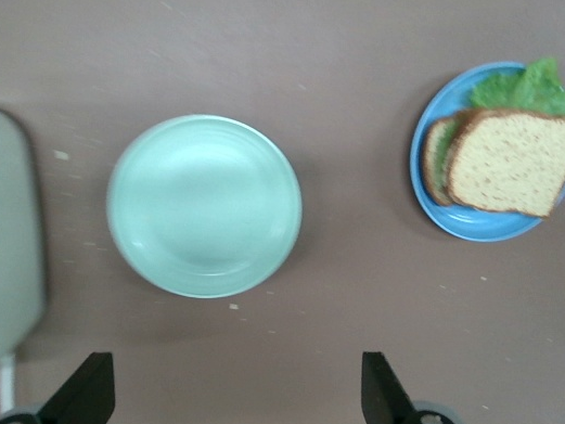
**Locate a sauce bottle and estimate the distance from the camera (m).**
I can't answer that: there isn't a sauce bottle in the photo.

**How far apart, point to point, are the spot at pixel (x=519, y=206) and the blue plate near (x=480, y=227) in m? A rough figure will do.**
0.05 metres

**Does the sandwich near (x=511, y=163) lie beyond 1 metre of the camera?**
no

